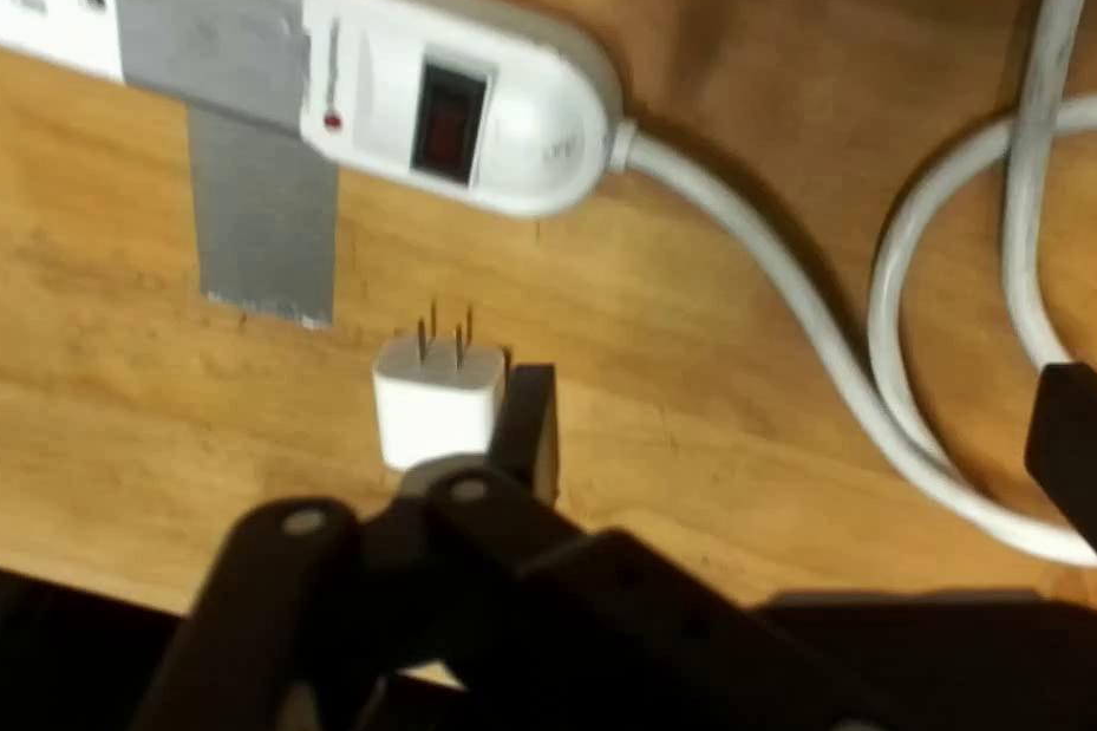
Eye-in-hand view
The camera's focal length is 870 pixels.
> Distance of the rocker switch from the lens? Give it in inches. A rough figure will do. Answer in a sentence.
It's roughly 9 inches from the lens.
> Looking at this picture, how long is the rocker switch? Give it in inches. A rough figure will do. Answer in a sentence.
It's about 1 inch long.
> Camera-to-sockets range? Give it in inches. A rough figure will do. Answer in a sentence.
It's 9 inches away.
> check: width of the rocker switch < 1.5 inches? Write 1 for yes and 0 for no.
1
